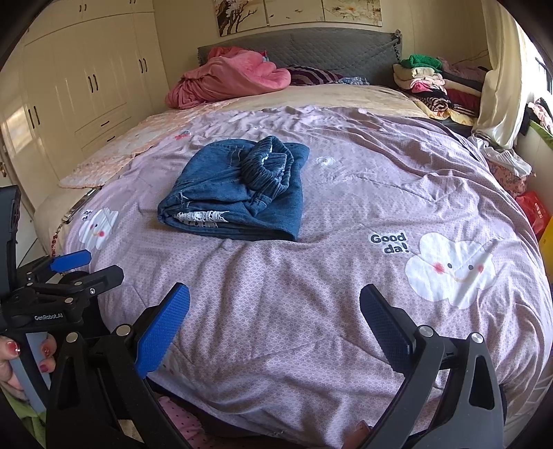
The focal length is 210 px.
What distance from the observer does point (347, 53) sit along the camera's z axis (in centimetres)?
137.2

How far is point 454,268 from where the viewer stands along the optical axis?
171mm

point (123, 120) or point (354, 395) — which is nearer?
point (354, 395)

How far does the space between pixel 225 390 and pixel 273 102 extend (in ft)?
3.458

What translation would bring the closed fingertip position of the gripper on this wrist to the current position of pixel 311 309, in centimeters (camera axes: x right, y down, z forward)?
(3.2, 3.7, 4.9)

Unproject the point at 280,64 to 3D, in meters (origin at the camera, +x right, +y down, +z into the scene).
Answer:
(0.058, -1.607, 1.644)

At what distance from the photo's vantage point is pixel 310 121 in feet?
1.770

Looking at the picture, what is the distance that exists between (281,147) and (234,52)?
185.0cm

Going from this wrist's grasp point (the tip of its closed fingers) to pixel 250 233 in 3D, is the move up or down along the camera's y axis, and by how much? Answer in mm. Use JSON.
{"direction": "up", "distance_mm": 30}

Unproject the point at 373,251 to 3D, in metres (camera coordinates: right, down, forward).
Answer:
(0.104, 0.026, 0.204)

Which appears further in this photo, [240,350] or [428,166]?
[428,166]

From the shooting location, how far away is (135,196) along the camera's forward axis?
1.192ft

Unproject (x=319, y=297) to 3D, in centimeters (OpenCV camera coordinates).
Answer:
(4.1, 6.4, 18.3)

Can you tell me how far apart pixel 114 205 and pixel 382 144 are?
0.587 meters

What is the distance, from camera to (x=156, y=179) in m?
0.403

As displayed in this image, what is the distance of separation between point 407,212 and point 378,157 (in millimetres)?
171

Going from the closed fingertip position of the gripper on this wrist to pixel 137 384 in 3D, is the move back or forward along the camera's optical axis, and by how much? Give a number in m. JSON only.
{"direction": "back", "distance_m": 0.090}

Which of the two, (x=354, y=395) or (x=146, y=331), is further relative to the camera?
(x=354, y=395)

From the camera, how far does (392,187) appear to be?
282mm

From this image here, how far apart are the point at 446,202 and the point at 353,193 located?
0.499 feet

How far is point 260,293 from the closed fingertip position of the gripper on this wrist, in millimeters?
75

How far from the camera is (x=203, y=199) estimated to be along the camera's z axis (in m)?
0.235

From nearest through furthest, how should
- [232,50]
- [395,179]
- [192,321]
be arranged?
[192,321], [395,179], [232,50]

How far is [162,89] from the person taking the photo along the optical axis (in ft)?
7.120

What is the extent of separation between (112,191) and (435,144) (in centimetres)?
81.4

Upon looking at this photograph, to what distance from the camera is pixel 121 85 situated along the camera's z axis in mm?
1556

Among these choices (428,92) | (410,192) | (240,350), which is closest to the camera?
(240,350)
